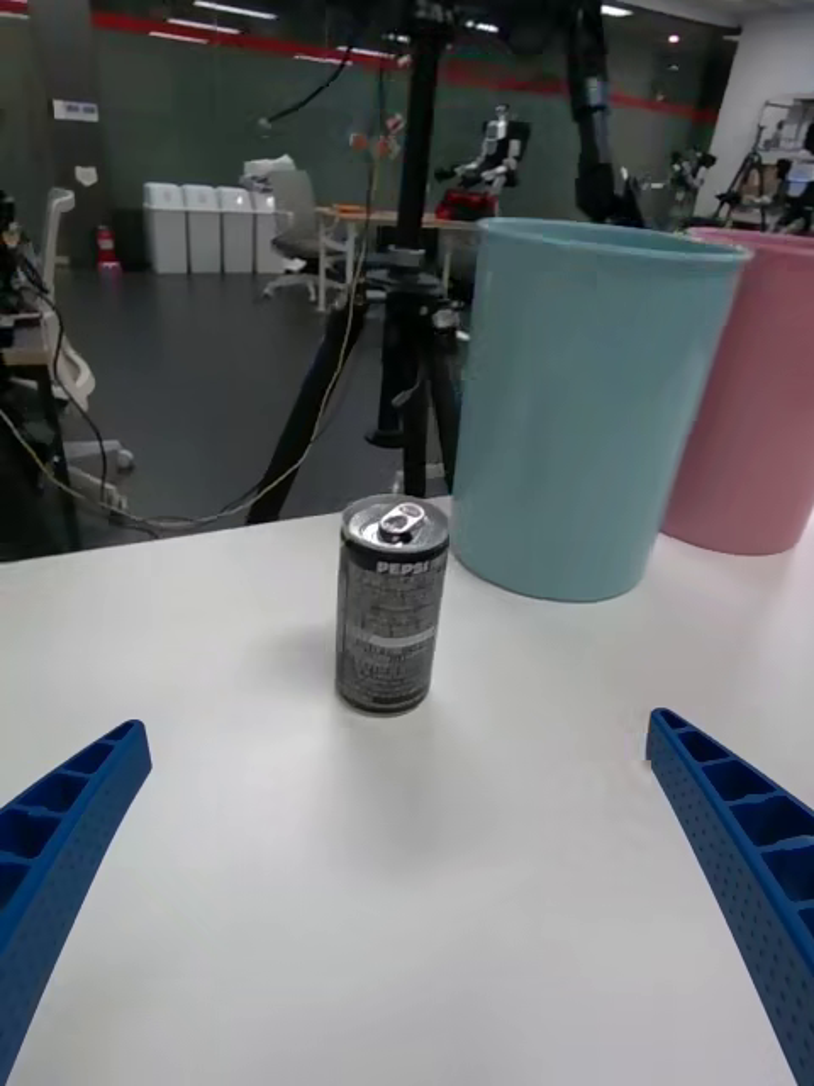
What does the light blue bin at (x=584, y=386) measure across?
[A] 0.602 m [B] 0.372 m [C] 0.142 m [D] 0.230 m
[C] 0.142 m

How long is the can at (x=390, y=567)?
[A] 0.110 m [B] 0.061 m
[A] 0.110 m

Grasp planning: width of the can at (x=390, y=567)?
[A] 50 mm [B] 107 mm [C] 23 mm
[A] 50 mm

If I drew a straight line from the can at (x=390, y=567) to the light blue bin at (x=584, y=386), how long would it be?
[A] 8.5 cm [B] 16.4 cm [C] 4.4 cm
[B] 16.4 cm

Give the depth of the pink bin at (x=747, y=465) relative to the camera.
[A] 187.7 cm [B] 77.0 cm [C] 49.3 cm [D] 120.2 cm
[C] 49.3 cm

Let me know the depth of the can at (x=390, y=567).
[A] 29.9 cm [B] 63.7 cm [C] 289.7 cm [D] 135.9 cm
[A] 29.9 cm

